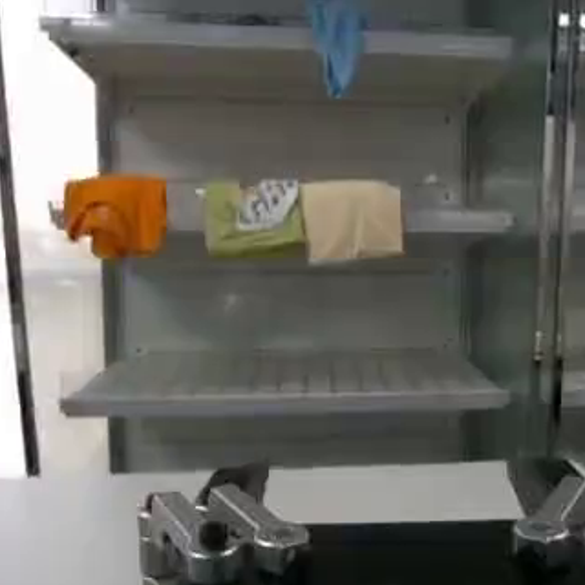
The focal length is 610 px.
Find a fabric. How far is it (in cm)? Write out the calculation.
Pixel: (112, 203)
Edges: (64, 216), (167, 216)
Size in the image = 167 - 64 = 103 px
True size ~ 19.0 cm
Depth = focal length * true size / size in the image = 610 * 19.0 / 103 = 112.5 cm
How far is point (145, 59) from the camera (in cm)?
125.5
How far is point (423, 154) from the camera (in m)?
1.583
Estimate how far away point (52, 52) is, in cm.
162.6
